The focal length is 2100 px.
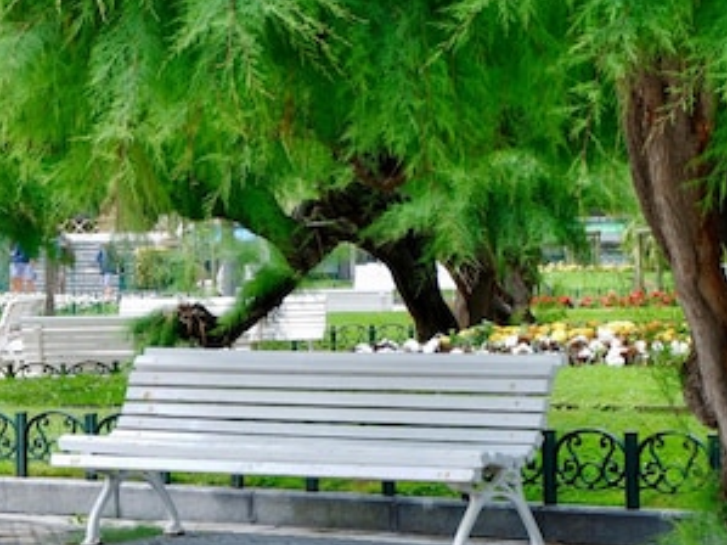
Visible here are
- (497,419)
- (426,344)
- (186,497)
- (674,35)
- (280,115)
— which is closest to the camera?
(674,35)

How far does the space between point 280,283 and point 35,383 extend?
291 cm

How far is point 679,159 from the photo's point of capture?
8124 mm

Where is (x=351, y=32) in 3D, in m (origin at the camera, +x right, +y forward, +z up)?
(-0.04, 7.50, 0.86)

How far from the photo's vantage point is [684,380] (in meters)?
8.98

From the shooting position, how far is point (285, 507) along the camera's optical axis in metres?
12.3

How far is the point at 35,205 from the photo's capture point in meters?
13.8

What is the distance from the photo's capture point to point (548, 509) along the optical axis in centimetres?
1127

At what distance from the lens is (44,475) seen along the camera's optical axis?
1370 centimetres

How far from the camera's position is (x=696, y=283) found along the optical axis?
27.8 ft

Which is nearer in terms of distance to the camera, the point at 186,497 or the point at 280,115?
the point at 280,115

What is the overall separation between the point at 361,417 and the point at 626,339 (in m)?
8.10

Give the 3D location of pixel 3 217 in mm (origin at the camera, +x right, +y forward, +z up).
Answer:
(-2651, 15535, 404)

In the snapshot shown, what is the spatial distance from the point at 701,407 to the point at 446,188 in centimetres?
684

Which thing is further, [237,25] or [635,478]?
[635,478]

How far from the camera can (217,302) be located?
24.3 metres

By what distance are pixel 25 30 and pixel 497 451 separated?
3.75m

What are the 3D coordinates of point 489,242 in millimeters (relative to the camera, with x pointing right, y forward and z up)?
(1042, 17329, 251)

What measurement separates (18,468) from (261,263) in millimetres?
7648

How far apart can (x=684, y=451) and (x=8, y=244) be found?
652 centimetres

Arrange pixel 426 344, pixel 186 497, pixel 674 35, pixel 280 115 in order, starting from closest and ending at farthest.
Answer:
pixel 674 35, pixel 280 115, pixel 186 497, pixel 426 344

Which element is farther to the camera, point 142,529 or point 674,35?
point 142,529

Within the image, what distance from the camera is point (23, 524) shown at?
12636mm
